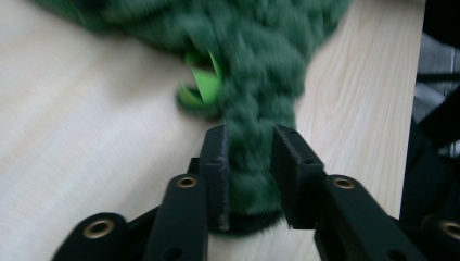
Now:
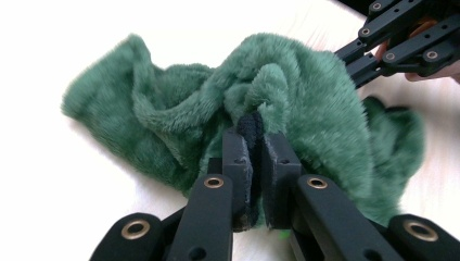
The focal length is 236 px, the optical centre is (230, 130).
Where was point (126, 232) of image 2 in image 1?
on the gripper
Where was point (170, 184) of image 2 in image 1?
[77, 19]
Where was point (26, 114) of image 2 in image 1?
out of view
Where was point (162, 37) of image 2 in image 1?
out of view
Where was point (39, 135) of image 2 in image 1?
out of view
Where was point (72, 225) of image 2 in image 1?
out of view
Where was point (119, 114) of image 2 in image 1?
out of view
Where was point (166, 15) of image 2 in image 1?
out of view
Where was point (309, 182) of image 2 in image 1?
on the gripper
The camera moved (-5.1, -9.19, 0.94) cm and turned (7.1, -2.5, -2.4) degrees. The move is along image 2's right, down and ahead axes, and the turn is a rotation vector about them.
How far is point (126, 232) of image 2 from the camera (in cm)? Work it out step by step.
Same point in image 1: it moves with the camera, so can't triangulate
Depth ~ 5.5 cm
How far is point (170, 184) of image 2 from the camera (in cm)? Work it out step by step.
Same point in image 1: (77, 19)
Lens distortion: small
Corrected for the turn = (77, 19) rotated by (-7.1, 2.5, 2.4) degrees = (102, 50)
Shift in y = 50 - 184 = -134 px
Pixels from centre = 50 - 130 = -80 px
Depth = (focal length * move down - pixels from centre * move ahead) / shift = (236 * (-9.19) - (-80) * 0.94) / (-134) = (-2168.84 - (-75.2)) / (-134) = -2093.64 / (-134) = 15.6 cm
